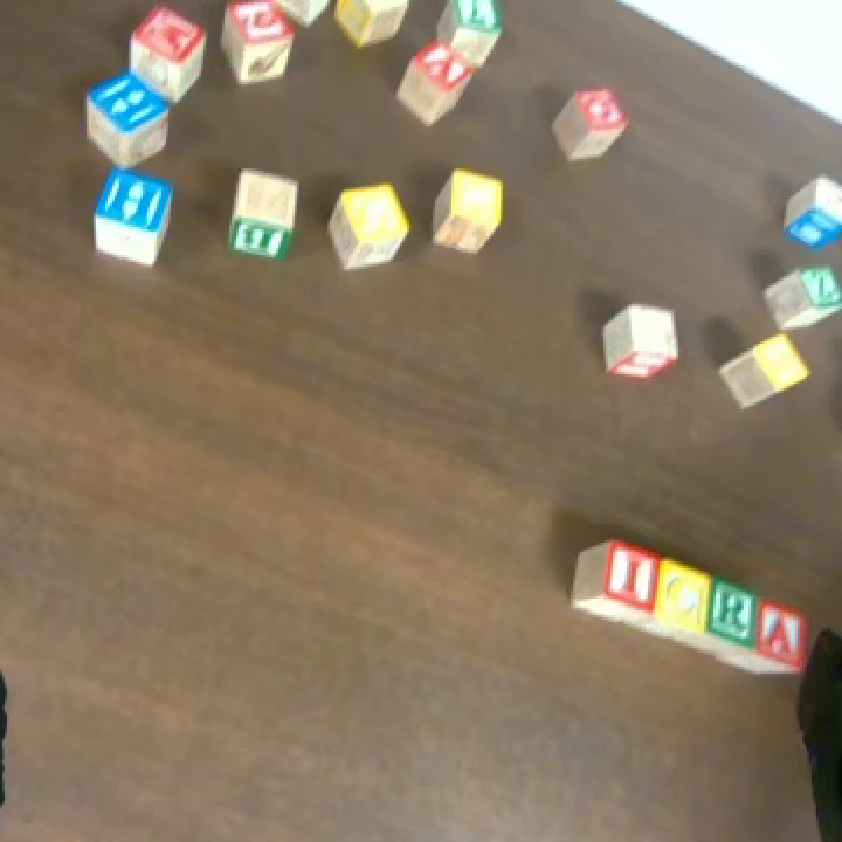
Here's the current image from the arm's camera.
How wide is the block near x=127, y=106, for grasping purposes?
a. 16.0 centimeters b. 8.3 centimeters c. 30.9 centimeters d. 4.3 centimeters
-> d
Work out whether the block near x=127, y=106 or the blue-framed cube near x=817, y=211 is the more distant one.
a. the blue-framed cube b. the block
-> a
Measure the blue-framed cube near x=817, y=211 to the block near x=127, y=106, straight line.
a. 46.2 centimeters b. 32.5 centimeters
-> a
